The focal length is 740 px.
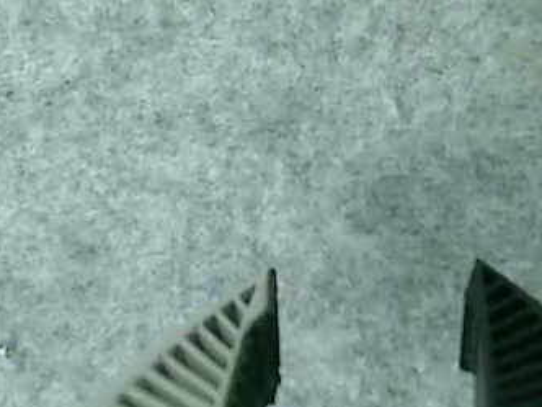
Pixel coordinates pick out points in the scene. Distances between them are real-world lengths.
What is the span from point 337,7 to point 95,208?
72 millimetres

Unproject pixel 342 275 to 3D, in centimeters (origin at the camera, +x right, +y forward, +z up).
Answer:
(1.6, 16.3, -1.6)

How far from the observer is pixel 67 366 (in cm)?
17.5

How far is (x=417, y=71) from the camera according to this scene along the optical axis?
0.16m

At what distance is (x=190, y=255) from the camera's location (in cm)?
17.1

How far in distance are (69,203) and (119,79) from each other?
0.102 ft

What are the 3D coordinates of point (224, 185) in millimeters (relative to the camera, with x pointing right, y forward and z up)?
(-10, 170, 4)

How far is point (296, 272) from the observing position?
0.17 metres

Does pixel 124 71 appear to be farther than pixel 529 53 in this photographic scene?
Yes

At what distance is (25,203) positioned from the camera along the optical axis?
180 millimetres

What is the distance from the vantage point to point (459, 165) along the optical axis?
0.519 ft

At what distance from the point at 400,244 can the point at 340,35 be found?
0.162 feet

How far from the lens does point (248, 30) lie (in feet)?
0.56

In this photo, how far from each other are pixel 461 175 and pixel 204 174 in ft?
0.19

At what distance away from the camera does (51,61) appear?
0.18 m

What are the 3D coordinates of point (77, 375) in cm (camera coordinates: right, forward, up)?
(-4.3, 17.5, -3.8)

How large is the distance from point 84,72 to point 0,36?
0.02 meters

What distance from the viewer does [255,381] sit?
107 mm

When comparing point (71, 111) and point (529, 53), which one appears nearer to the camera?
point (529, 53)

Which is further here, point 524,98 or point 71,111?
point 71,111

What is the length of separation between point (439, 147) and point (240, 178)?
4.5 centimetres
